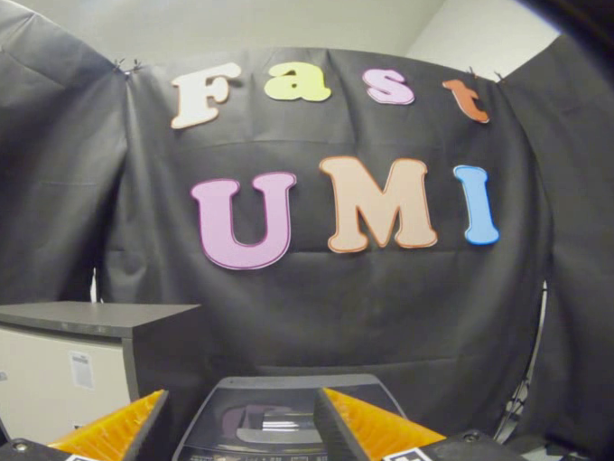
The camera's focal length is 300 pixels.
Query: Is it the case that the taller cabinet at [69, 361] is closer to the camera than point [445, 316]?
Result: Yep
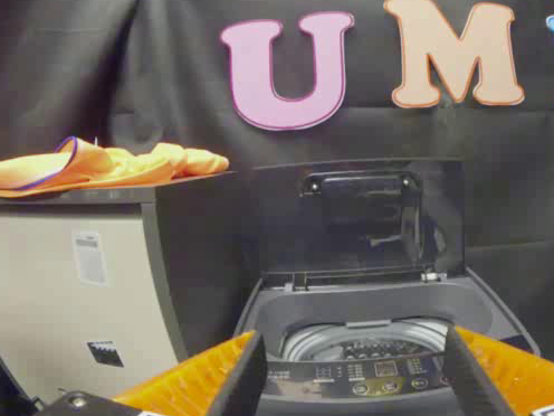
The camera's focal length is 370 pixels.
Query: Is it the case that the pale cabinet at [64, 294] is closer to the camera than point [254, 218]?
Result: Yep
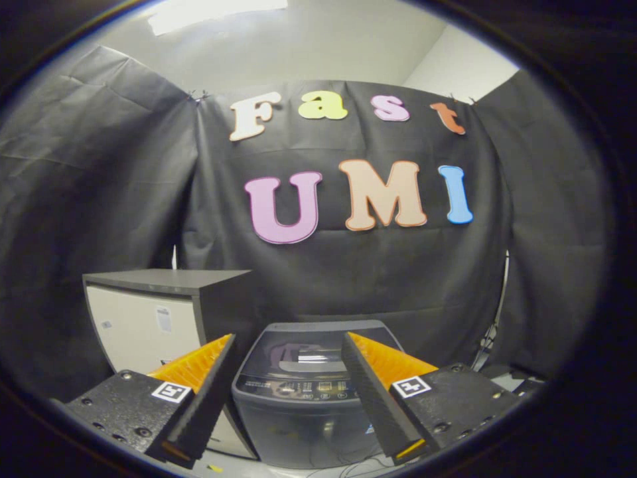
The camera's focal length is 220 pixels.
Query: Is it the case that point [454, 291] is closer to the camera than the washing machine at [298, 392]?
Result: Nope
